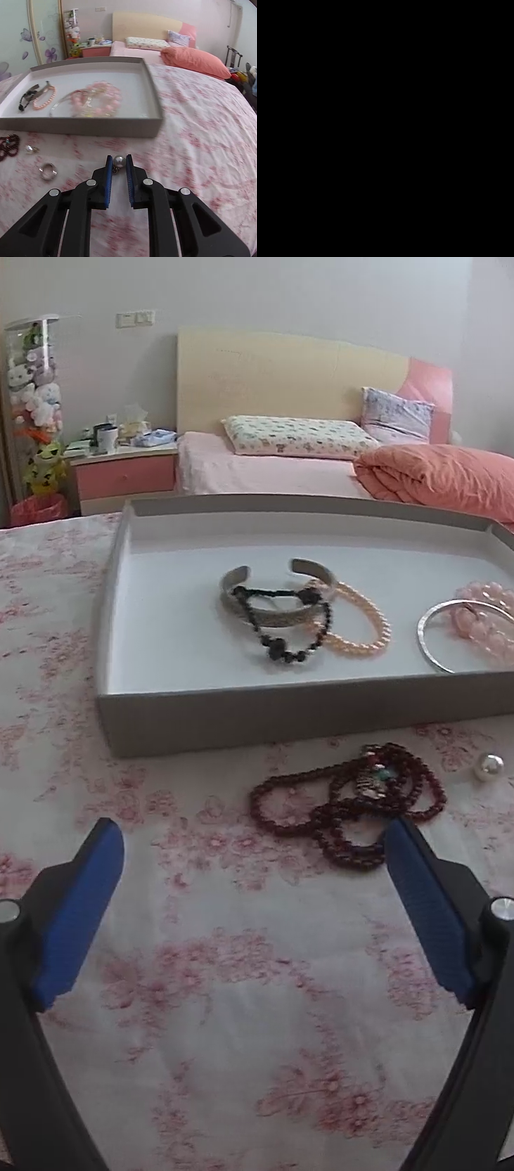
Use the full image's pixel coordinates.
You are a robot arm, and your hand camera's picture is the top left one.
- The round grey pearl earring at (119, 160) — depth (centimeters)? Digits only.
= 12.0
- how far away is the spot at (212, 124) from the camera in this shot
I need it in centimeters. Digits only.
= 17.5
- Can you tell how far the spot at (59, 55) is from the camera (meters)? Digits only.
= 1.500
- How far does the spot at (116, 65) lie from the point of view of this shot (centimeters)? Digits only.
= 26.0
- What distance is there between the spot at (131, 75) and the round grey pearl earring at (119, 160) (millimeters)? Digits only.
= 198
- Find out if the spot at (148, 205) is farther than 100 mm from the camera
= No
